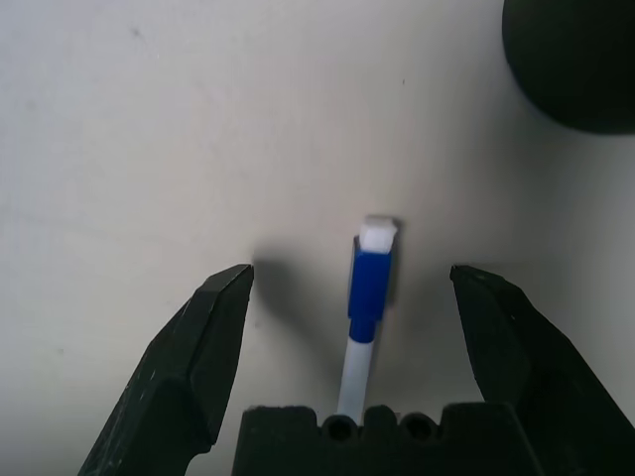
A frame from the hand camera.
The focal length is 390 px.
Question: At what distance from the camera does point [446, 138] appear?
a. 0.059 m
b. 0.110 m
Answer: b.

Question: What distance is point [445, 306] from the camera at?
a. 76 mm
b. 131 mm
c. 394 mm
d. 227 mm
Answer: b.

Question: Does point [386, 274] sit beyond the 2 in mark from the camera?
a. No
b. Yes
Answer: b.

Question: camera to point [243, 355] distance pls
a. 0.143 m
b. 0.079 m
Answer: a.

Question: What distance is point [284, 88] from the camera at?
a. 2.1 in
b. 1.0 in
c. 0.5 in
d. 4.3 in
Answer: d.

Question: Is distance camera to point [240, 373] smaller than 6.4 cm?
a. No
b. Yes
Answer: a.

